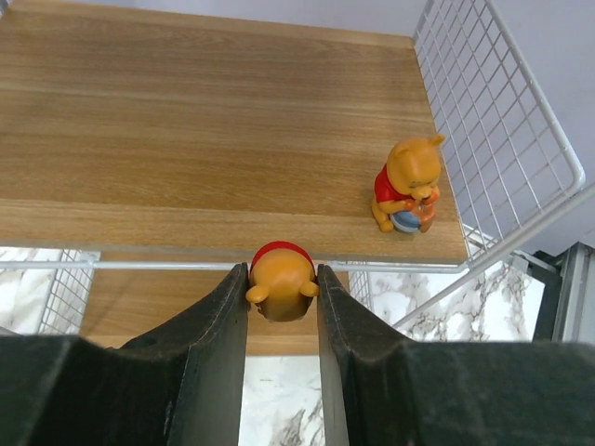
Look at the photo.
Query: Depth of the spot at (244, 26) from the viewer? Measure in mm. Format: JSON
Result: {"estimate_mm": 264}
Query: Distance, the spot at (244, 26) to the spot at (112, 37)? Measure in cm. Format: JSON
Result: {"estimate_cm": 9.1}
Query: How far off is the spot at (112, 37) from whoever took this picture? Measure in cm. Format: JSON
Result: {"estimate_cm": 24.2}
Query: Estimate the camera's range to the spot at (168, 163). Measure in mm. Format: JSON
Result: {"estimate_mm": 197}
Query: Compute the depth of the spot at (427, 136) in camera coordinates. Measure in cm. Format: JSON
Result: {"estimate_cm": 22.8}
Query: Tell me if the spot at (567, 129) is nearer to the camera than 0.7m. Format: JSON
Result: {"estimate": true}
